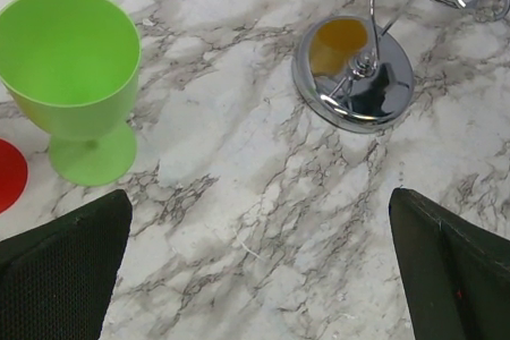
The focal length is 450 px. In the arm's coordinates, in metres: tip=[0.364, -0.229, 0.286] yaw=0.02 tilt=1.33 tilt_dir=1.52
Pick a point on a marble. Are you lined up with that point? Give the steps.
Marble: pixel (258, 299)
Going straight down, the gripper lands at: (184, 293)
Offset right in the picture ≈ 0.067 m
Offset up in the picture ≈ -0.003 m
Picture right, in the arm's axes = (cos(yaw), sin(yaw)) = (cos(0.02), sin(0.02)) = (1.000, 0.020)
Picture up, in the arm's axes = (-sin(yaw), cos(yaw)) = (-0.020, 1.000)
Move = offset right × picture right + offset up × picture up = 0.067 × (1.000, 0.020) + (-0.003) × (-0.020, 1.000) = (0.067, -0.002) m
Goal = tip + move = (0.364, -0.229) + (0.067, -0.002) = (0.431, -0.231) m
Length of the move = √(0.067² + (-0.002)²) = 0.067 m
Lined up (within 0.02 m)? 0.067 ≥ 0.02, so no
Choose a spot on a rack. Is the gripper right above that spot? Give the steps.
Rack: pixel (362, 95)
Going straight down, the gripper lands at: (184, 293)
Offset right in the picture ≈ 0.173 m
Offset up in the picture ≈ 0.211 m
Picture right, in the arm's axes = (cos(yaw), sin(yaw)) = (cos(0.02), sin(0.02)) = (1.000, 0.020)
Picture up, in the arm's axes = (-sin(yaw), cos(yaw)) = (-0.020, 1.000)
Move = offset right × picture right + offset up × picture up = 0.173 × (1.000, 0.020) + 0.211 × (-0.020, 1.000) = (0.169, 0.214) m
Goal = tip + move = (0.364, -0.229) + (0.169, 0.214) = (0.533, -0.015) m
Length of the move = √(0.169² + 0.214²) = 0.273 m
Lined up (within 0.02 m)? 0.273 ≥ 0.02, so no
